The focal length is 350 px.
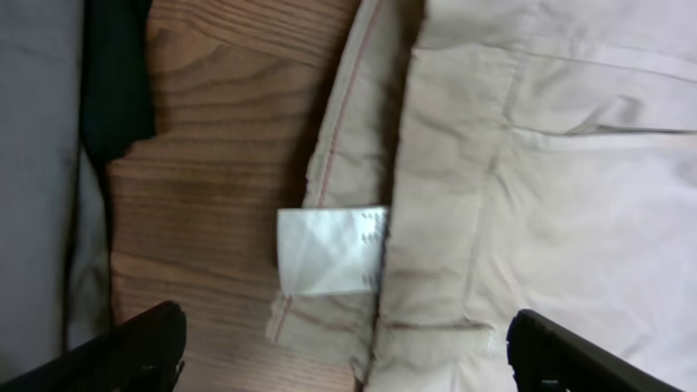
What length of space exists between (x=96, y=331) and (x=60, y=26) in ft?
0.480

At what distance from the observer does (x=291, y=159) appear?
0.199m

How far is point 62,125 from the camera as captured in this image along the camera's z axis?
151 mm

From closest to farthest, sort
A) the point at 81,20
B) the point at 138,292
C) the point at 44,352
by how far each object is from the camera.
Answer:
the point at 81,20
the point at 44,352
the point at 138,292

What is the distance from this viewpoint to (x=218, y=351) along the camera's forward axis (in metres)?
0.208

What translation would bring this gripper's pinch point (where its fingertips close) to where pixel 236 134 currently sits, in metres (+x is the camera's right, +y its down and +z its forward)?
(-0.061, -0.068, 0.099)

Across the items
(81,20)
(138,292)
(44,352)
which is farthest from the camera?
(138,292)

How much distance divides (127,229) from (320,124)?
0.121 meters

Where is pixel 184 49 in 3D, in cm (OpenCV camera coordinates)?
(-8.7, -7.8, 18.5)

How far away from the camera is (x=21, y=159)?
0.149 m

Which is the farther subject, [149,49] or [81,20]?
[149,49]

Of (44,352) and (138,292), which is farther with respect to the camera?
(138,292)

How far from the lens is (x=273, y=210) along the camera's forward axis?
0.202m

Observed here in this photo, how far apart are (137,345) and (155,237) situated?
0.137 meters

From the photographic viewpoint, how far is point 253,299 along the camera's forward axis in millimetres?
207

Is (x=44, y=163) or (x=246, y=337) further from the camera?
(x=246, y=337)

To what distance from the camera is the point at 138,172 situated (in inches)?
7.46

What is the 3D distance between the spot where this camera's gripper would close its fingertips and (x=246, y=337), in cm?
13.8

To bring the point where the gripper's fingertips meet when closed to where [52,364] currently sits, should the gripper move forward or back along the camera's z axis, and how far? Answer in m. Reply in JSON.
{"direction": "back", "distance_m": 0.035}

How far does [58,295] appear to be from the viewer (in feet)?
0.543

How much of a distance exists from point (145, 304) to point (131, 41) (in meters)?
0.138

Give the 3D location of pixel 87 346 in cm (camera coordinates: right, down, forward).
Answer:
(-5.0, 2.8, 6.6)

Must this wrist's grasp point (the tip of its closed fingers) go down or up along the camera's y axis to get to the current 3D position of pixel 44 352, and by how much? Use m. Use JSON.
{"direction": "down", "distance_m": 0.040}

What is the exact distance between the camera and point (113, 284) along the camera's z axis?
0.195 meters

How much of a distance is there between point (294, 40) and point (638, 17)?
7.82 inches

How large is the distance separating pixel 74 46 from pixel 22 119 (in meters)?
0.037

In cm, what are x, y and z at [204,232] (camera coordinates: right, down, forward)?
(-8.2, 1.9, 19.8)
